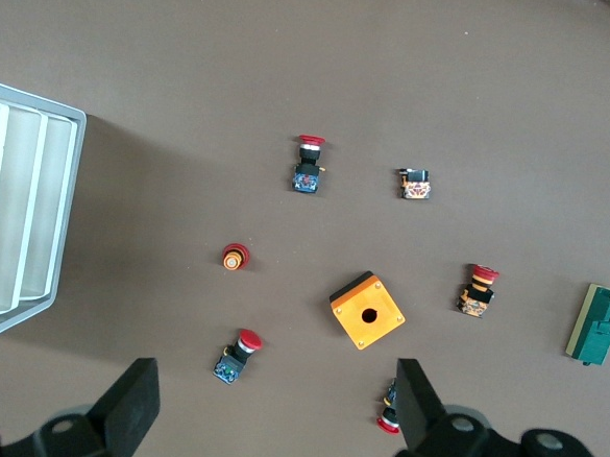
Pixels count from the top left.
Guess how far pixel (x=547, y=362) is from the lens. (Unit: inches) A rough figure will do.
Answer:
25
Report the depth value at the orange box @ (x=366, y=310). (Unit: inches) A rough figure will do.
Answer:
22
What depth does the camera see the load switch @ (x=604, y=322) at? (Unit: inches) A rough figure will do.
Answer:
24
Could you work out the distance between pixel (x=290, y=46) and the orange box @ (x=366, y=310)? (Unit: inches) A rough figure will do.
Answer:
15
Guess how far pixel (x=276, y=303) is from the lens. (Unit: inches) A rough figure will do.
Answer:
24
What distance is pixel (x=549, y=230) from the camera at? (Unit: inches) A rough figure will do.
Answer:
24
